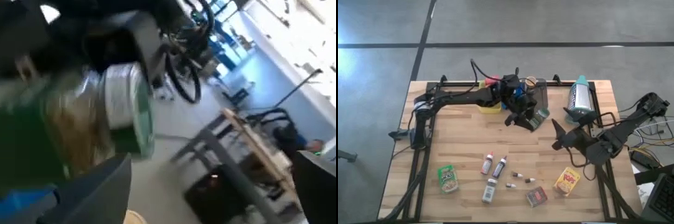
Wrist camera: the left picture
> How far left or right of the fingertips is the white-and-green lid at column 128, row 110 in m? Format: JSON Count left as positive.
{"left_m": 0.04}
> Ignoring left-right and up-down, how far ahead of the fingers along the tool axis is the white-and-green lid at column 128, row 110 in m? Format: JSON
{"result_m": 0.02}
